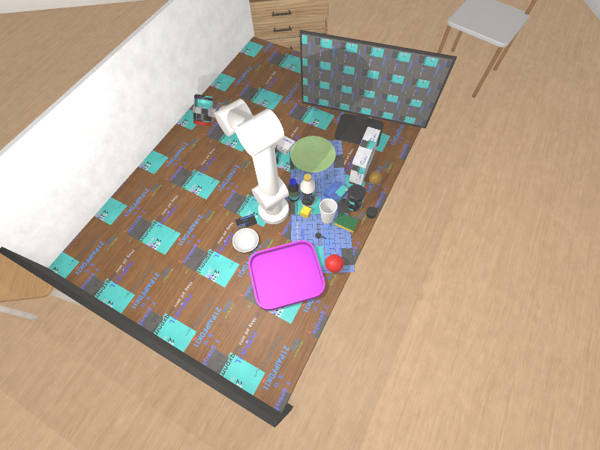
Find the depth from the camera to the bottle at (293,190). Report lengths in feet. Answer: The distance from the camera to the bottle at (293,190) comes out to 4.7 ft.
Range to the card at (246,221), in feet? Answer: From where the picture was taken, the card at (246,221) is about 4.8 ft away.
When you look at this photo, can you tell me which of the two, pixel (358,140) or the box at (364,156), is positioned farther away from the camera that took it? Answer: Of pixel (358,140) and the box at (364,156), the more remote from the camera is pixel (358,140).
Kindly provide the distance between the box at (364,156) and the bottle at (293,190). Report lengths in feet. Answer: The box at (364,156) and the bottle at (293,190) sit about 1.1 ft from each other.
